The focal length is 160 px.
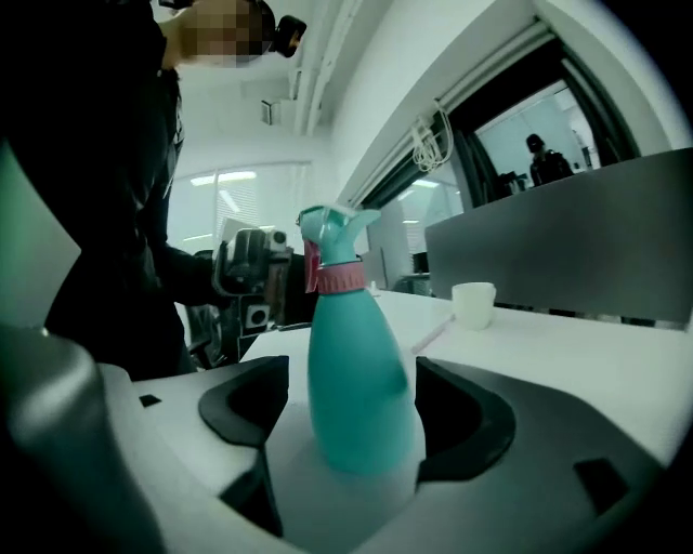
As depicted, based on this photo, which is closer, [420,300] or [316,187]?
[420,300]

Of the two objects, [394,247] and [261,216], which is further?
[394,247]

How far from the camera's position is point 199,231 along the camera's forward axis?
1471 mm

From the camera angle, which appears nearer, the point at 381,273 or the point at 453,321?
the point at 453,321

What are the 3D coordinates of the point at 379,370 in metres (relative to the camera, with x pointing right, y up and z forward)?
(0.013, -0.040, 0.064)

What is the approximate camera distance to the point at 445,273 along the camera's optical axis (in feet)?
1.519

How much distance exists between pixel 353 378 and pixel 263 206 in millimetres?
2059

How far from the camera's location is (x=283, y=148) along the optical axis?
1639 millimetres

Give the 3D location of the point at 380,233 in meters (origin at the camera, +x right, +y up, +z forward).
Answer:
(0.398, 0.552, 1.957)

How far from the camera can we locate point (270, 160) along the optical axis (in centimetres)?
161.7

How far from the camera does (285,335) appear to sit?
0.397 metres

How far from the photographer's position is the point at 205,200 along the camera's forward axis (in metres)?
1.459

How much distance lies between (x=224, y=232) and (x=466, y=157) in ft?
3.419

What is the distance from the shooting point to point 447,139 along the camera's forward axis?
63.9 cm

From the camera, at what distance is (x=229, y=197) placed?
1.548 meters

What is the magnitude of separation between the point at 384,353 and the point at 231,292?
6.90 inches

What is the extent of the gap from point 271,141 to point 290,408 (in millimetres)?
2525

